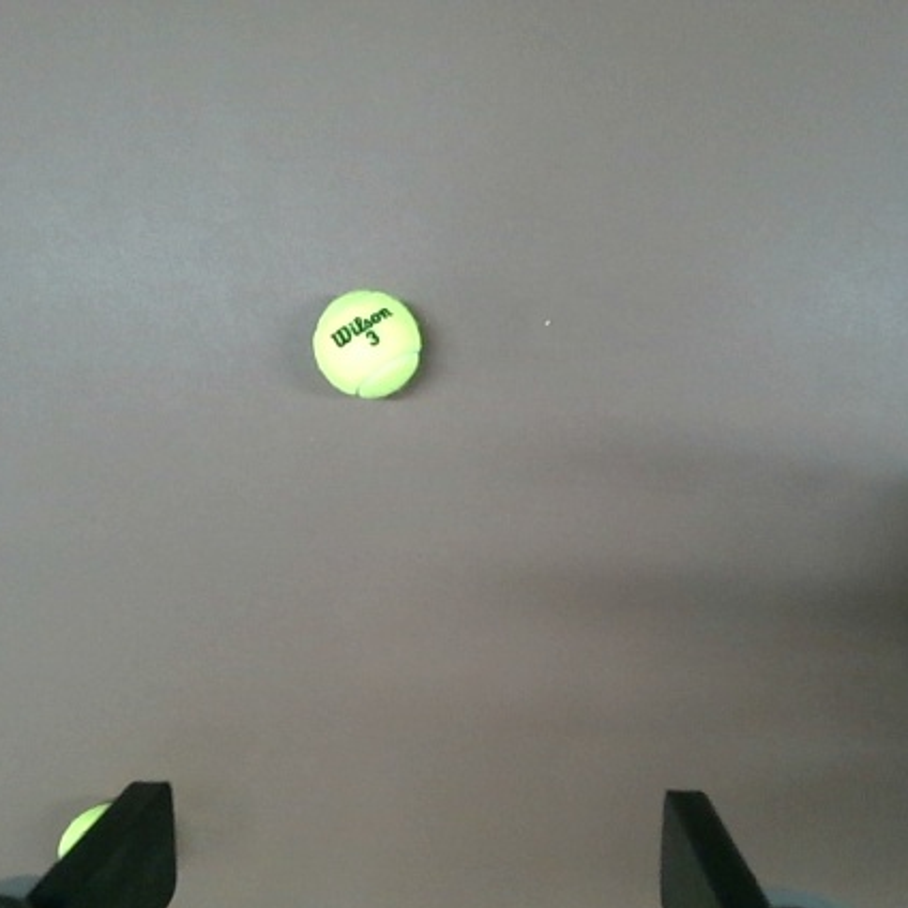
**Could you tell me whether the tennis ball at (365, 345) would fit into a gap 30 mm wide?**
No

